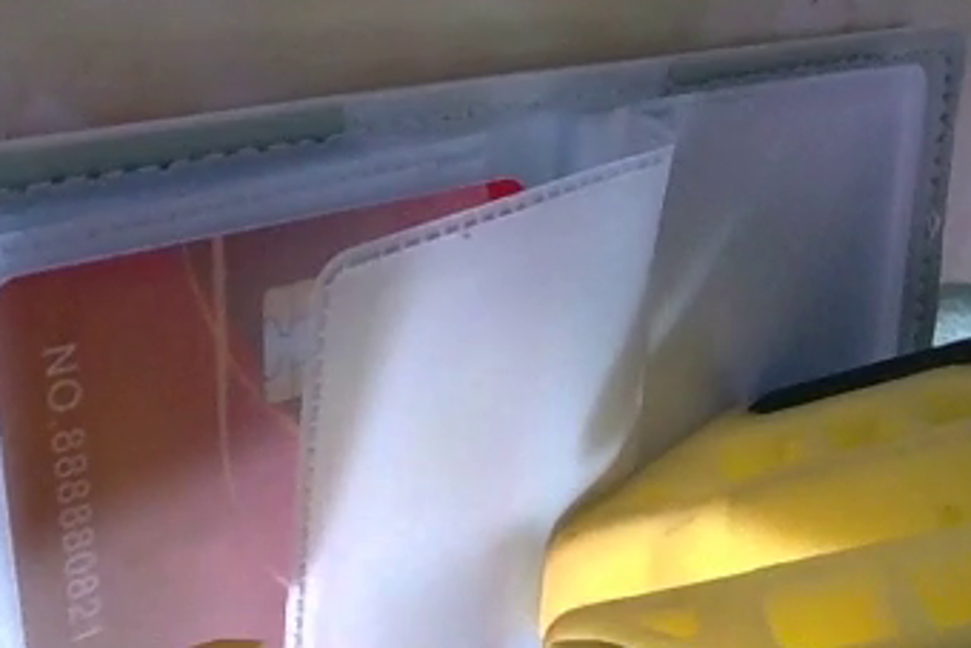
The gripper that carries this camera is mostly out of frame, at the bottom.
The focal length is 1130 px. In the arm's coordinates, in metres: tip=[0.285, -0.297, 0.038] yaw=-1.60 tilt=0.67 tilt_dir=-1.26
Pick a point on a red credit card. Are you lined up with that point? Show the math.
Red credit card: pixel (124, 449)
Spot straight below the gripper: (314, 550)
Error right in the picture: about -0.017 m
Error up in the picture: about 0.015 m
Picture right, in the arm's axes = (cos(yaw), sin(yaw)) = (cos(-1.60), sin(-1.60)) = (-0.029, -1.000)
Picture up, in the arm's axes = (-sin(yaw), cos(yaw)) = (1.000, -0.029)
Move = error right * picture right + error up * picture up = -0.017 * (-0.029, -1.000) + 0.015 * (1.000, -0.029) = (0.015, 0.017) m
Target = tip + move = (0.285, -0.297) + (0.015, 0.017) = (0.300, -0.280) m
Length of the move = sqrt(0.015^2 + 0.017^2) = 0.023 m
Lined up (within 0.02 m)? 0.023 >= 0.02, so no
